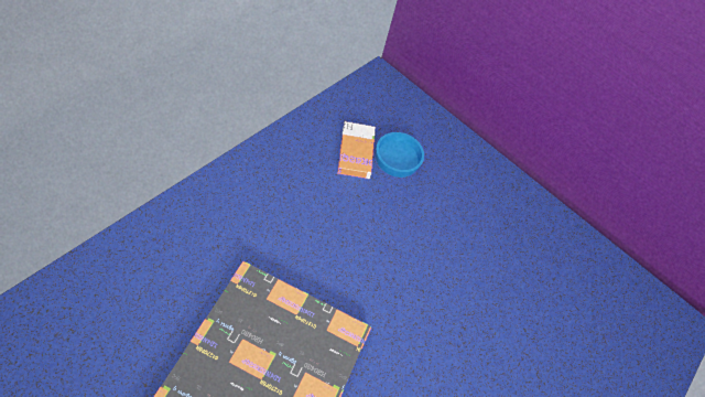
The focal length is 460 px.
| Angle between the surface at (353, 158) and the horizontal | 0° |
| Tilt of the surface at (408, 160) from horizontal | 0° |
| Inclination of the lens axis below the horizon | 58° |
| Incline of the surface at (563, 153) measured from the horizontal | 90° |
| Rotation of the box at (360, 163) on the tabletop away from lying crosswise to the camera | 85° |
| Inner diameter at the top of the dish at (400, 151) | 0.06 m |
